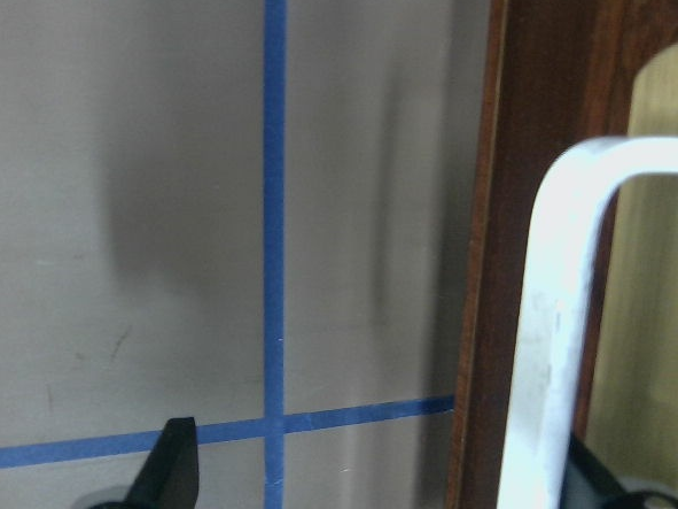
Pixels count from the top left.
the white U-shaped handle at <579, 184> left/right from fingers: Right 5.5cm.
